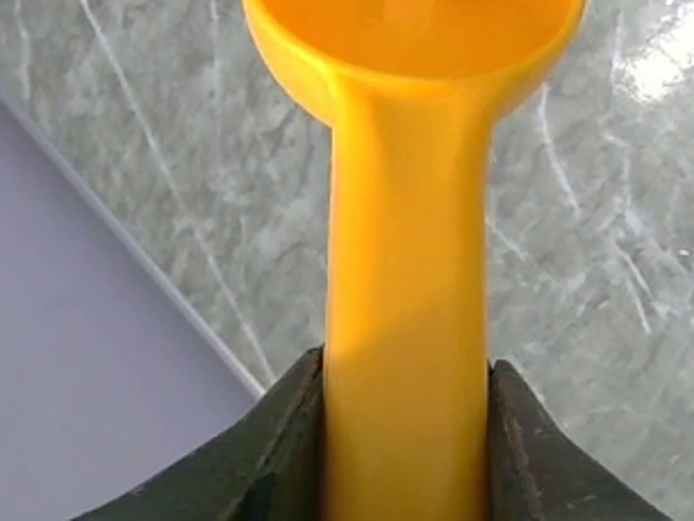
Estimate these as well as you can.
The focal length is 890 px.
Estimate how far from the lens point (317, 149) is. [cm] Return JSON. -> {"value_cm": 42}
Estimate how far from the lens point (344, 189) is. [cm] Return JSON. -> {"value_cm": 13}
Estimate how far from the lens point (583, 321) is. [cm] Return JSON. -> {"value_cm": 37}
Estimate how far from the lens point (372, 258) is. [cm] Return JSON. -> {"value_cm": 13}
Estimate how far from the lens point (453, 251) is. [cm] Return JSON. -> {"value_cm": 13}
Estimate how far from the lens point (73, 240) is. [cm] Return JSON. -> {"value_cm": 58}
